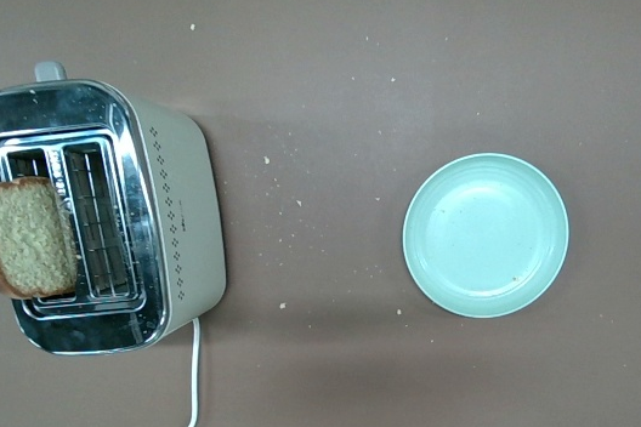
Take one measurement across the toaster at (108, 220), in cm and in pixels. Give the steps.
Physical size: about 24.3 cm
Edges: (69, 81), (143, 346)
Size in the image = sqrt((143 - 69)^2 + (346 - 81)^2) = 275 px
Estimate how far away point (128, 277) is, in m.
0.430
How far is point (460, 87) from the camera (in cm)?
55.8
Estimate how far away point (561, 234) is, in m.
0.562
